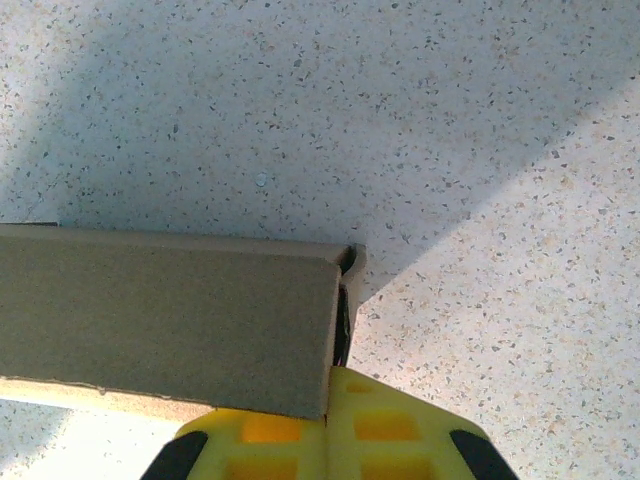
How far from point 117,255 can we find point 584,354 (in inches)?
9.45

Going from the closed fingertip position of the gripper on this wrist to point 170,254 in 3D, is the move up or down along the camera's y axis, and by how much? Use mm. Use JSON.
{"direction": "up", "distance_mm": 32}

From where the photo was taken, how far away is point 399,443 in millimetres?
61

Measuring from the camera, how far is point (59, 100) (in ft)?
0.836

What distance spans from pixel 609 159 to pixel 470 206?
76 millimetres

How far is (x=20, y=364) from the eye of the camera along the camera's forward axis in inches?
3.13

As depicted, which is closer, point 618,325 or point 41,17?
point 618,325

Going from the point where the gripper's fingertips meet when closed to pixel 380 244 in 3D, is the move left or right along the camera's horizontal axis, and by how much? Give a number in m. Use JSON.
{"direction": "right", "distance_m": 0.033}

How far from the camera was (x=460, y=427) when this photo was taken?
0.064m

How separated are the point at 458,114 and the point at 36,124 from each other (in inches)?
10.64

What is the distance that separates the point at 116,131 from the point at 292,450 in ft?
0.826

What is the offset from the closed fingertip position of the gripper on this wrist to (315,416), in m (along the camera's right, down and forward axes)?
(-0.002, -0.005, -0.025)

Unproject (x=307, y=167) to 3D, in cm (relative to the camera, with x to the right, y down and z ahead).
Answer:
(-0.8, -4.6, 23.4)

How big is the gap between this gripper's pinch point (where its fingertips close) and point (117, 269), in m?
0.058

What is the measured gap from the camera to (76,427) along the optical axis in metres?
0.272

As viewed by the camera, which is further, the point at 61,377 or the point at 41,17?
the point at 41,17

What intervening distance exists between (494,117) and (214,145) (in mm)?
164

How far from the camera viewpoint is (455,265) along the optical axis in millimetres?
225

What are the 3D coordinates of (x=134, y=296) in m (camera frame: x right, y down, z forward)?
(-0.042, 0.012, 0.087)

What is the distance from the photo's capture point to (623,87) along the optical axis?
0.673 feet

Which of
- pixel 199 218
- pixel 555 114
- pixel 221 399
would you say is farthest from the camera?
pixel 199 218

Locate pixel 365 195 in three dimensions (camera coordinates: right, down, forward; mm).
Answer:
(26, -28, 230)

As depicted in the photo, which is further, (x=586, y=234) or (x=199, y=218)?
(x=199, y=218)

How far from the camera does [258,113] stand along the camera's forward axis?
236 millimetres

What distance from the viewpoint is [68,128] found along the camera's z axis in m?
0.255

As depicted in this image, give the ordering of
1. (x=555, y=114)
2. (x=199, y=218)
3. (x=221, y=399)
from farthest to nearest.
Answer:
(x=199, y=218) > (x=555, y=114) > (x=221, y=399)

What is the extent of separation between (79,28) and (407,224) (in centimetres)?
24.3
